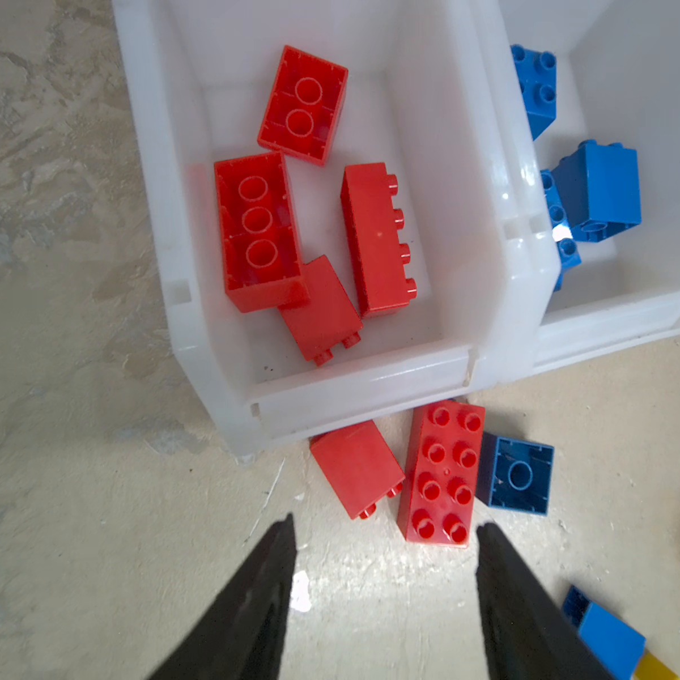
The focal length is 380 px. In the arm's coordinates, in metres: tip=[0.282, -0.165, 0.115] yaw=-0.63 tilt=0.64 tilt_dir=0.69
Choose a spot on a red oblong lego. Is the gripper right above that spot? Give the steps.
Red oblong lego: pixel (374, 218)
Spot straight below the gripper: (350, 473)
Error right in the picture ≈ 0.007 m
Error up in the picture ≈ 0.109 m
Picture right, in the arm's axes = (cos(yaw), sin(yaw)) = (cos(-0.63), sin(-0.63)) = (0.808, -0.589)
Picture up, in the arm's axes = (-sin(yaw), cos(yaw)) = (0.589, 0.808)
Move = error right × picture right + error up × picture up = 0.007 × (0.808, -0.589) + 0.109 × (0.589, 0.808) = (0.070, 0.084) m
Target = tip + move = (0.282, -0.165) + (0.070, 0.084) = (0.352, -0.081) m
Length of the move = √(0.070² + 0.084²) = 0.109 m
Lined up (within 0.02 m)? 0.109 ≥ 0.02, so no
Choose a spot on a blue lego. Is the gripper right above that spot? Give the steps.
Blue lego: pixel (514, 461)
Spot straight below the gripper: (350, 473)
Error right in the picture ≈ 0.080 m
Error up in the picture ≈ 0.004 m
Picture right, in the arm's axes = (cos(yaw), sin(yaw)) = (cos(-0.63), sin(-0.63)) = (0.808, -0.589)
Picture up, in the arm's axes = (-sin(yaw), cos(yaw)) = (0.589, 0.808)
Move = error right × picture right + error up × picture up = 0.080 × (0.808, -0.589) + 0.004 × (0.589, 0.808) = (0.067, -0.044) m
Target = tip + move = (0.282, -0.165) + (0.067, -0.044) = (0.349, -0.209) m
Length of the move = √(0.067² + (-0.044)²) = 0.080 m
Lined up (within 0.02 m)? 0.080 ≥ 0.02, so no
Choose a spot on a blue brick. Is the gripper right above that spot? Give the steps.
Blue brick: pixel (596, 180)
Spot straight below the gripper: (350, 473)
Error right in the picture ≈ 0.124 m
Error up in the picture ≈ 0.137 m
Picture right, in the arm's axes = (cos(yaw), sin(yaw)) = (cos(-0.63), sin(-0.63)) = (0.808, -0.589)
Picture up, in the arm's axes = (-sin(yaw), cos(yaw)) = (0.589, 0.808)
Move = error right × picture right + error up × picture up = 0.124 × (0.808, -0.589) + 0.137 × (0.589, 0.808) = (0.181, 0.038) m
Target = tip + move = (0.282, -0.165) + (0.181, 0.038) = (0.463, -0.127) m
Length of the move = √(0.181² + 0.038²) = 0.185 m
Lined up (within 0.02 m)? 0.185 ≥ 0.02, so no
